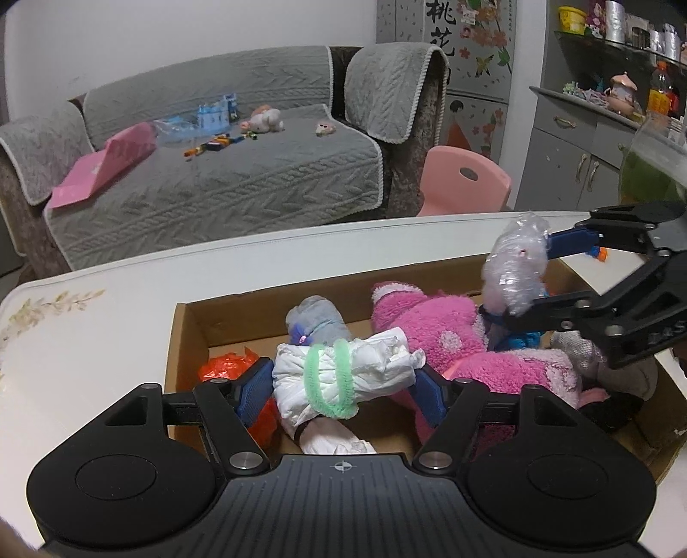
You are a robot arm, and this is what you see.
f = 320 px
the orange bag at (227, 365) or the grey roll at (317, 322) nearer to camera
orange bag
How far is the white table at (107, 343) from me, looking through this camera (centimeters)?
22.8
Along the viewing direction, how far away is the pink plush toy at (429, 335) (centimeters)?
15.9
